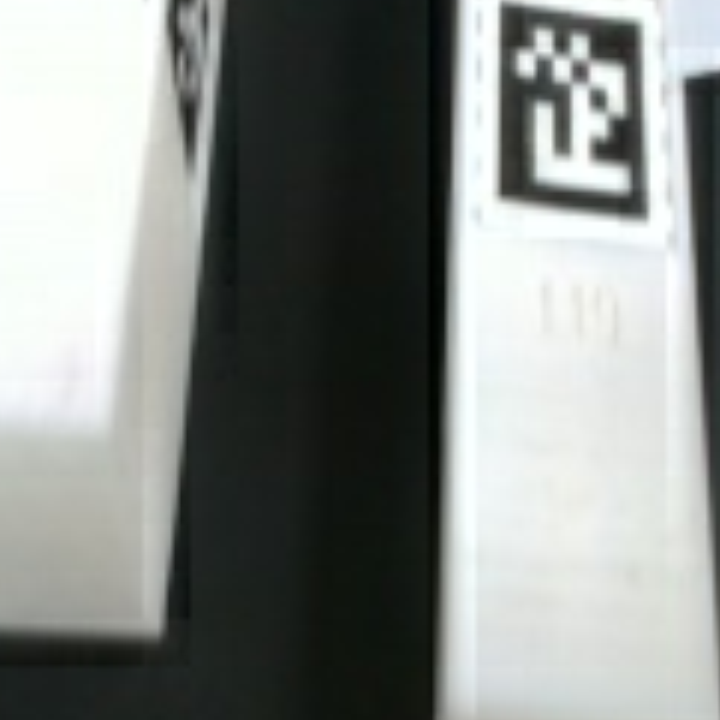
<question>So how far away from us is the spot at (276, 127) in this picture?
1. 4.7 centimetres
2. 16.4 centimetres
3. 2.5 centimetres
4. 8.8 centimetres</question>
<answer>2</answer>
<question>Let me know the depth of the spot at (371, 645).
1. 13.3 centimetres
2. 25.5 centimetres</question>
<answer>1</answer>
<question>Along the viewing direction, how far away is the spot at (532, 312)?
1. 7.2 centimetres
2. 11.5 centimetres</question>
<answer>2</answer>
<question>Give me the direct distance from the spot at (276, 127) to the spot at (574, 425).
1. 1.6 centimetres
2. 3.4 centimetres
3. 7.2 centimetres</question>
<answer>3</answer>
